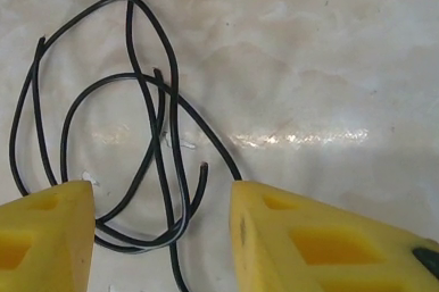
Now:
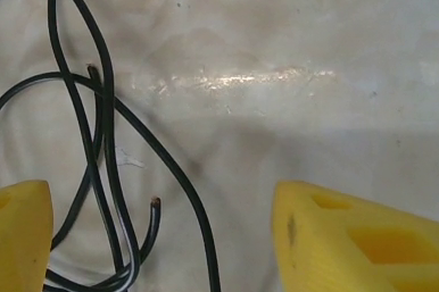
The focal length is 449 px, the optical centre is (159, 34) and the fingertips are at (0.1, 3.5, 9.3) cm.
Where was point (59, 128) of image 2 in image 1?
[128, 117]
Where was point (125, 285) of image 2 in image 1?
[175, 236]
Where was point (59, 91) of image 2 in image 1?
[129, 88]
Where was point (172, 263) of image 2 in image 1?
[213, 225]
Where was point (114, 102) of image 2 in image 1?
[177, 96]
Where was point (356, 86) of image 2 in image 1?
[361, 86]
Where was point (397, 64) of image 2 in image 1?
[392, 69]
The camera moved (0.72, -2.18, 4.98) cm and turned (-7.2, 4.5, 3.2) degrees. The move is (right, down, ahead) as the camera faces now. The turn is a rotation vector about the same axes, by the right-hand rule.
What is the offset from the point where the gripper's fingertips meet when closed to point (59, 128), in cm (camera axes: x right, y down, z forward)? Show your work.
In image 1: (128, 117)
Lens distortion: small
Corrected for the turn = (128, 117) rotated by (7.2, -4.5, -3.2) degrees = (96, 63)
Disparity in y = 63 − 128 = -65 px
Pixels from centre = 63 − 34 = 29 px
Depth = (focal length × move down − pixels from centre × move ahead) ÷ disparity = (449 × (-2.18) − 29 × 4.98) ÷ (-65) = (-978.82 − 144.42) ÷ (-65) = -1123.24 ÷ (-65) = 17.3 cm
Right of the camera = (x − centre x) × depth ÷ focal length = (59 − 159) × 17.3 ÷ 449 = -3.9 cm
Down from the camera = (y − centre y) × depth ÷ focal length = (128 − 34) × 17.3 ÷ 449 = 3.6 cm
Offset = (right, down, depth) − fingertips = (-3.9, 3.6, 17.3) − (0.1, 3.5, 9.3) = (-4.0, 0.1, 8.0) cm
Would closing now pinch that exact spot? no
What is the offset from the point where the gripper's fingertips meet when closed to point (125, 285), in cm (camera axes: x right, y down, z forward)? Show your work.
In image 1: (175, 236)
Lens distortion: small
Corrected for the turn = (175, 236) rotated by (7.2, -4.5, -3.2) degrees = (149, 171)
Disparity in y = 171 − 285 = -114 px
Pixels from centre = 171 − 34 = 137 px
Depth = (focal length × move down − pixels from centre × move ahead) ÷ disparity = (449 × (-2.18) − 137 × 4.98) ÷ (-114) = (-978.82 − 682.26) ÷ (-114) = -1661.08 ÷ (-114) = 14.6 cm
Right of the camera = (x − centre x) × depth ÷ focal length = (125 − 159) × 14.6 ÷ 449 = -1.1 cm
Down from the camera = (y − centre y) × depth ÷ focal length = (285 − 34) × 14.6 ÷ 449 = 8.2 cm
Offset = (right, down, depth) − fingertips = (-1.1, 8.2, 14.6) − (0.1, 3.5, 9.3) = (-1.2, 4.7, 5.3) cm
Would closing now pinch that exact spot? no
